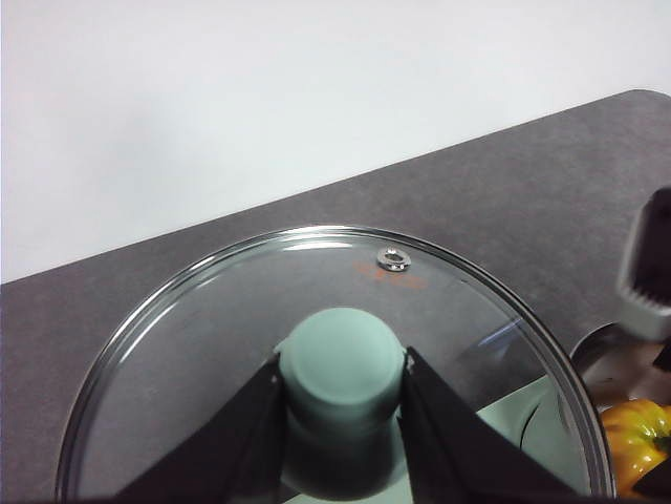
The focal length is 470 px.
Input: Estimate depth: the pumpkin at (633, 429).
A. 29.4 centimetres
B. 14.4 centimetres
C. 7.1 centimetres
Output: A.
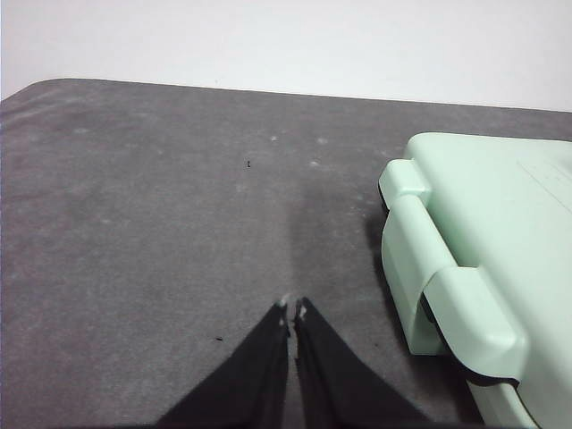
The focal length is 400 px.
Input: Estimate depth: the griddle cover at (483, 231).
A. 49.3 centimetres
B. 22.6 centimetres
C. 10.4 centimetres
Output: B.
